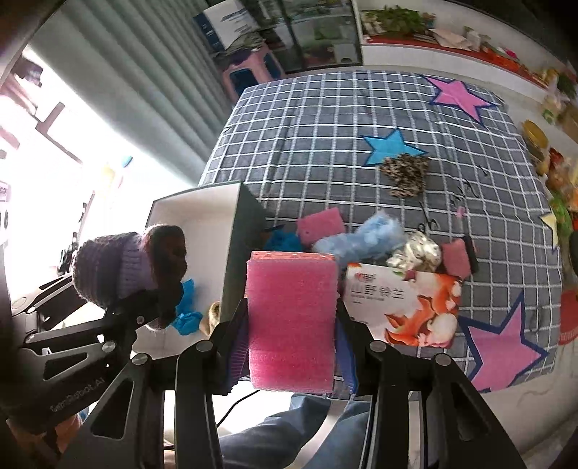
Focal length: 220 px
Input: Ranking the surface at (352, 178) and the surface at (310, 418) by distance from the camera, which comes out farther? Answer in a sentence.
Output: Of the surface at (352, 178) and the surface at (310, 418), the more remote from the camera is the surface at (310, 418).
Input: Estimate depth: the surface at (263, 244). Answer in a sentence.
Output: From the viewpoint of this photo, the surface at (263, 244) is 36.9 cm away.
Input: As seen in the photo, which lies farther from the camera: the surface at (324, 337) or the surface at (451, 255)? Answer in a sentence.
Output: Between the surface at (451, 255) and the surface at (324, 337), the one that lies farther from the camera is the surface at (451, 255).
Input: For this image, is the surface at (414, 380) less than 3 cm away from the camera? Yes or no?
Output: No
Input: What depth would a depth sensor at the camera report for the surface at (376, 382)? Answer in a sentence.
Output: Looking through the camera, the surface at (376, 382) is about 6.1 cm away.
